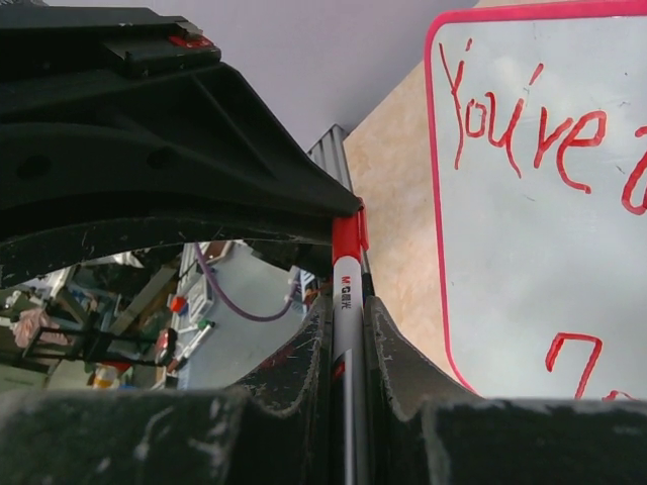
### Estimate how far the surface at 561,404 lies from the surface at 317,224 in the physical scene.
15.4 centimetres

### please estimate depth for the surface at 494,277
26.4 centimetres

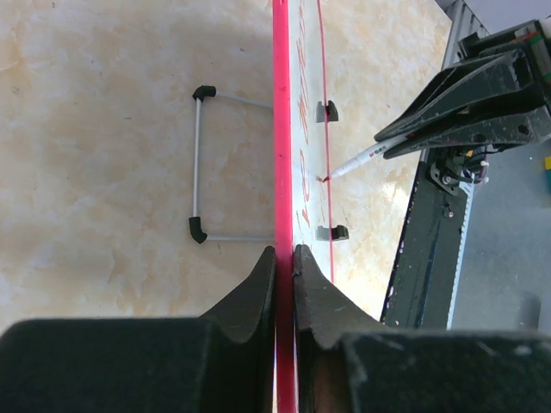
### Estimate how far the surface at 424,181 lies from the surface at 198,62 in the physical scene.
36.0 centimetres

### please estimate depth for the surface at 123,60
34.7 centimetres

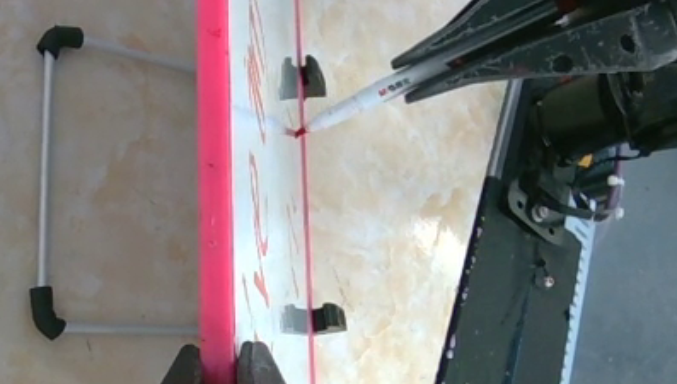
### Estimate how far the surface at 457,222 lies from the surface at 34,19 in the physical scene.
32.5 centimetres

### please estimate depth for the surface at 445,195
55.3 centimetres

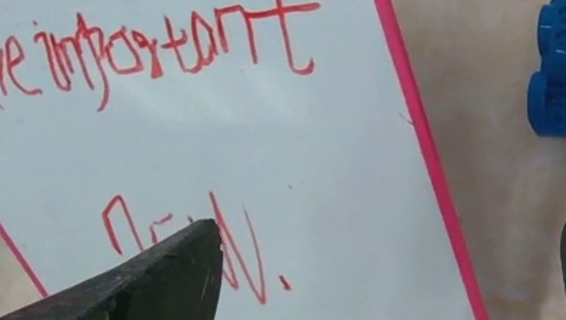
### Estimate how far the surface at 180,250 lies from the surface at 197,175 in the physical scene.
24.2 centimetres

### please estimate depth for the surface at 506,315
36.3 centimetres

